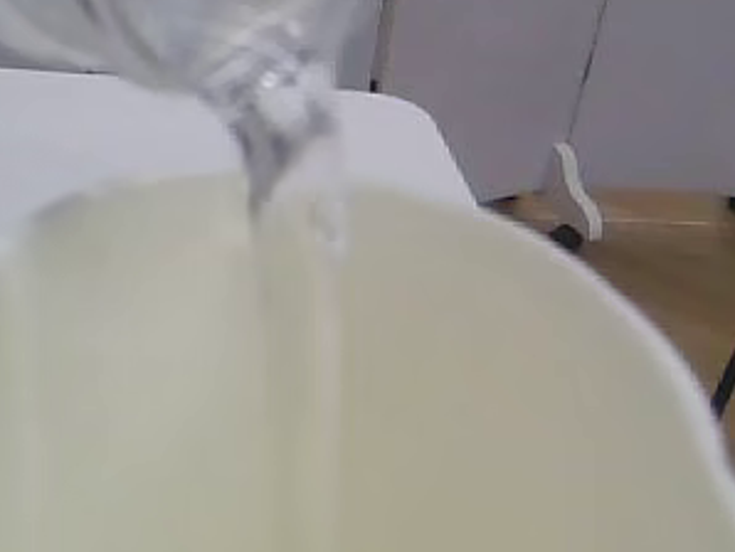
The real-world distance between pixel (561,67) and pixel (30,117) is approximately 1.75 m.
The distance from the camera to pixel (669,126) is 2.31 m.
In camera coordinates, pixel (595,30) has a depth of 2.14 m.
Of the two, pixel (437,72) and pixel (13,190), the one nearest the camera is pixel (13,190).
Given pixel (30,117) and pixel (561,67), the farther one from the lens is pixel (561,67).
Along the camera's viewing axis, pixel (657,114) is 2.28 m out.
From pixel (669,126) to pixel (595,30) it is 0.27 m.
